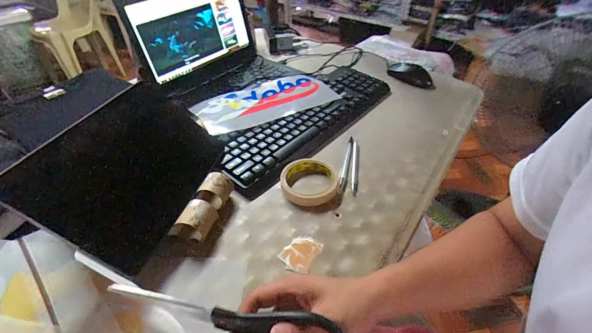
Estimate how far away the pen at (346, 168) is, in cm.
55.0
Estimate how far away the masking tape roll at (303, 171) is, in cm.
50.7
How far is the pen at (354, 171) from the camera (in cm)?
53.7
